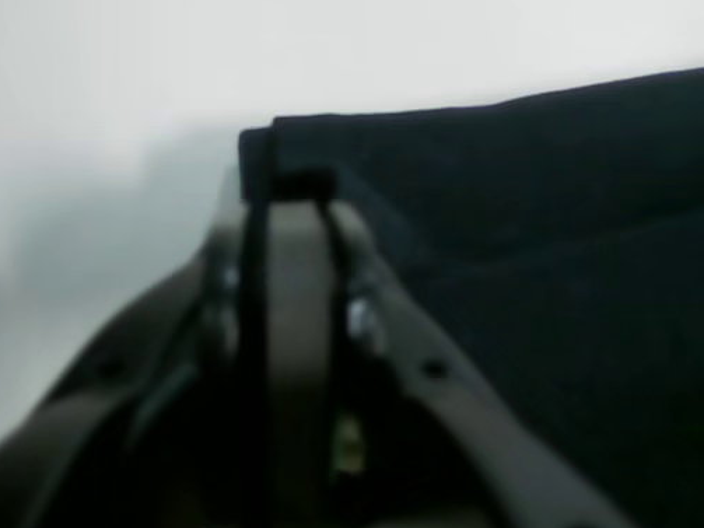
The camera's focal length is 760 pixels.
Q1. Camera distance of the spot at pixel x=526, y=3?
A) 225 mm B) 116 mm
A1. A)

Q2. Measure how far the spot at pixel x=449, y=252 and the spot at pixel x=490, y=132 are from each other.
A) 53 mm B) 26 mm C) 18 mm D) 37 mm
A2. D)

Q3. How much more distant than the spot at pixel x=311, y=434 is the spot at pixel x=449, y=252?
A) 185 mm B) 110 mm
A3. B)

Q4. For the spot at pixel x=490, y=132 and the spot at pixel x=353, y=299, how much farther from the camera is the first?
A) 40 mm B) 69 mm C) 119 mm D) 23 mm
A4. C)

